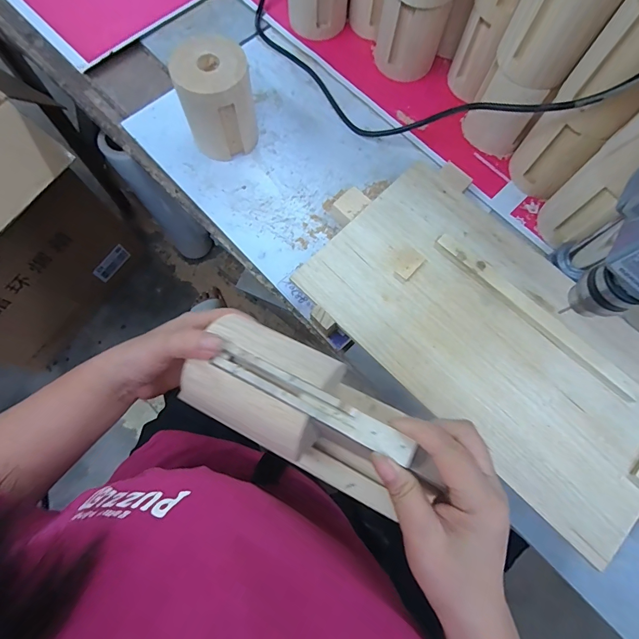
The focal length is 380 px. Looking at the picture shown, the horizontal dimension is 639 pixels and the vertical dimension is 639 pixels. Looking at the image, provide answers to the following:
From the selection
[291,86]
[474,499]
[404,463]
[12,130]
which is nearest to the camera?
[474,499]

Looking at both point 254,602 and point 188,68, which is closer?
point 254,602

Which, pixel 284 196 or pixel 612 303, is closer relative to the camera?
pixel 612 303

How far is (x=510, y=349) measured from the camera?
38.5 centimetres

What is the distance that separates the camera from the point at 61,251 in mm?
897

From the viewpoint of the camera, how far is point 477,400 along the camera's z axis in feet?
1.209

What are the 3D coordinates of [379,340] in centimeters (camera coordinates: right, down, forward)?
(6.0, 2.1, 38.4)

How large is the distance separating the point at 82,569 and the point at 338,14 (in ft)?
2.125

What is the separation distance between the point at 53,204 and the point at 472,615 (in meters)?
0.962

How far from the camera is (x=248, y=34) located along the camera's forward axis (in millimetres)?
538

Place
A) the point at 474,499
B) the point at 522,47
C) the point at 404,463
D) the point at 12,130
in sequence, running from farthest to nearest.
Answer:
the point at 12,130, the point at 522,47, the point at 404,463, the point at 474,499

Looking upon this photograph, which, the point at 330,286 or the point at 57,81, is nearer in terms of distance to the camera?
the point at 330,286

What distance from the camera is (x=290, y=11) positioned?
20.69 inches

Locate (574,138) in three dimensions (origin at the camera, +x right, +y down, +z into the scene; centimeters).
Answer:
(26.0, -18.5, 39.0)

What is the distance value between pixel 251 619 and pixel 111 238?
104.4 centimetres

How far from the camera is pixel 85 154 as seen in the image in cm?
108.9

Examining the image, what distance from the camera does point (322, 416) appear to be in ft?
0.812

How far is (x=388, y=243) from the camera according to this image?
41.4 centimetres

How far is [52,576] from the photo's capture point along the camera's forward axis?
0.530 feet

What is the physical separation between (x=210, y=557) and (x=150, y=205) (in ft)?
3.071

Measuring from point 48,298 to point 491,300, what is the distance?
0.999m

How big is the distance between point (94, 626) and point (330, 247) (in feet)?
1.134

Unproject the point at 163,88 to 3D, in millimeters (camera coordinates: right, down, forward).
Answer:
(-209, -309, 513)
